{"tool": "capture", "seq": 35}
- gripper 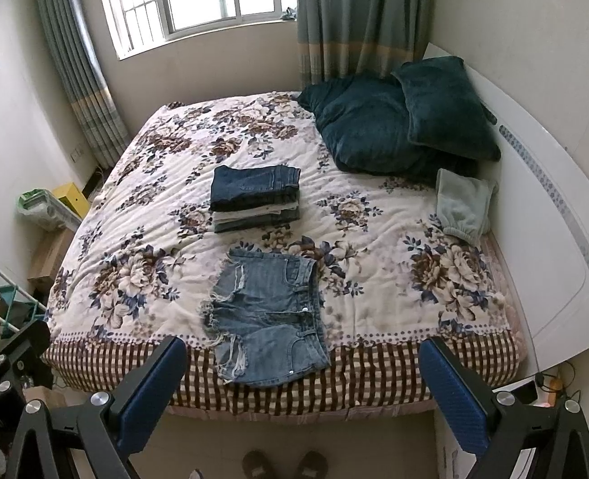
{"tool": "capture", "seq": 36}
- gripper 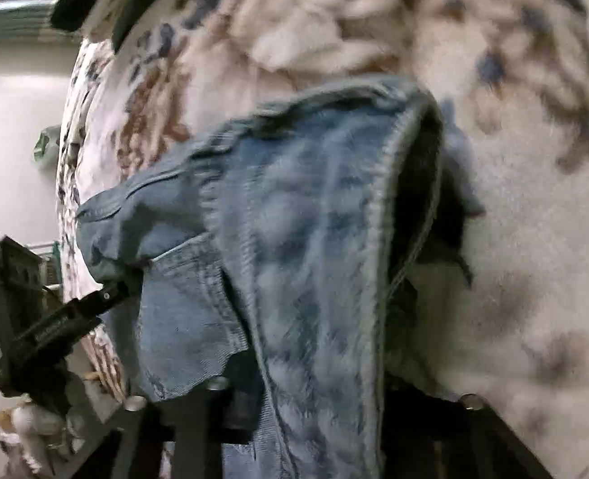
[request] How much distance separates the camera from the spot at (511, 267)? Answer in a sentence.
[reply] From where the picture was taken, the spot at (511, 267) is about 7.2 centimetres away.
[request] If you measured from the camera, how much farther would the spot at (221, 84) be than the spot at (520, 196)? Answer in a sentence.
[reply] In this image, the spot at (221, 84) is behind the spot at (520, 196) by roughly 7.3 centimetres.
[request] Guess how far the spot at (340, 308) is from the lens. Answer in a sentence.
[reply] The depth at the spot at (340, 308) is 6.1 centimetres.
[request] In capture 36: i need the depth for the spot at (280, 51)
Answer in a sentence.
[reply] The spot at (280, 51) sits 11.6 centimetres from the camera.
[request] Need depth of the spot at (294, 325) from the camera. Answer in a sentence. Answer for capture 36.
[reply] Looking through the camera, the spot at (294, 325) is about 6.8 centimetres away.
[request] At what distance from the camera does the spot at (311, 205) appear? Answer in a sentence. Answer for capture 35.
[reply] The picture puts the spot at (311, 205) at a depth of 108.6 centimetres.
